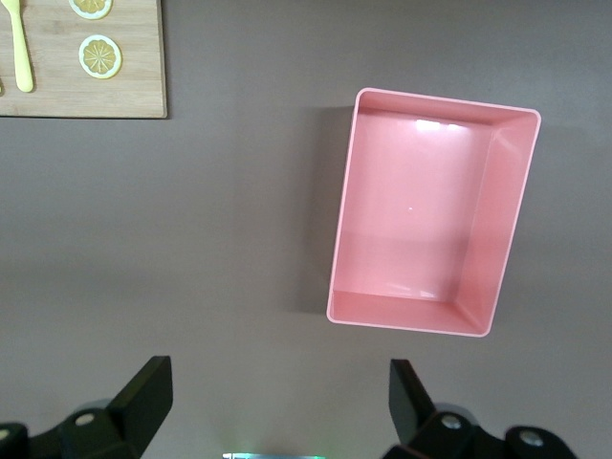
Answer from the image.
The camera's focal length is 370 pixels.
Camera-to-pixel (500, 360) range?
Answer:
25.5 inches
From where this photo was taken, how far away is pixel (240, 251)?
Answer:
23.8 inches
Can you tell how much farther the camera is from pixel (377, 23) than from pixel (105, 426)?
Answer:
16.9 inches
